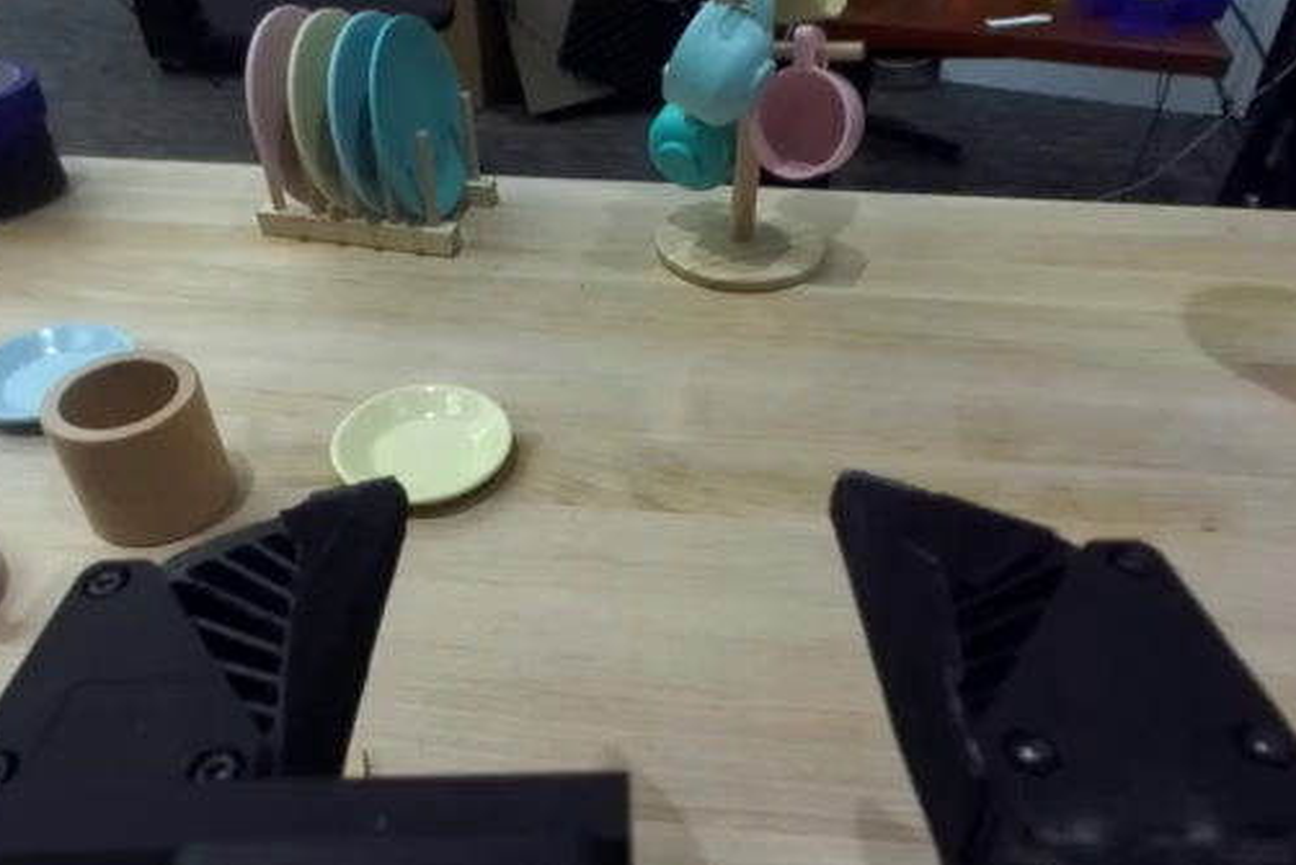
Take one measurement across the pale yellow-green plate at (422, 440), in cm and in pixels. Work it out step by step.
True span ≈ 8.1 cm
Edges: (329, 449), (512, 449)
Span in the image = 512 − 329 = 183 px
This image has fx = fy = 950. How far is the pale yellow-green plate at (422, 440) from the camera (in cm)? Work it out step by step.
Depth = focal length × true span / span in the image = 950 × 8.1 / 183 = 42.0 cm
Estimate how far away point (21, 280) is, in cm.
54.2
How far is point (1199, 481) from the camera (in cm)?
41.7
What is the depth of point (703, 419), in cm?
44.9
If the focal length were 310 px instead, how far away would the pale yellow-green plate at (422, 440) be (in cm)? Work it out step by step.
Depth = focal length × true span / span in the image = 310 × 8.1 / 183 = 13.7 cm
